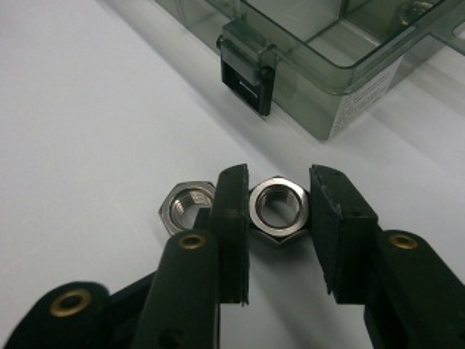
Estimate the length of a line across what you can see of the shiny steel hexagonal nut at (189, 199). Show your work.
Real size ≈ 1.8 cm
Edges: (165, 225), (205, 182)
Apparent size = √((205 - 165)² + (225 - 182)²) = 59 px
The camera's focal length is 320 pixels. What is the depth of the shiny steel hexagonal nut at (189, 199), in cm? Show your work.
Distance from the camera = focal length × real size / apparent size = 320 × 1.8 / 59 = 9.8 cm
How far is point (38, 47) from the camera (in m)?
0.164
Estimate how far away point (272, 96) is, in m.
0.131
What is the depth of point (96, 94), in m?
0.147
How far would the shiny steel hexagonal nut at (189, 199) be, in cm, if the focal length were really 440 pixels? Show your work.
Distance from the camera = focal length × real size / apparent size = 440 × 1.8 / 59 = 13.4 cm
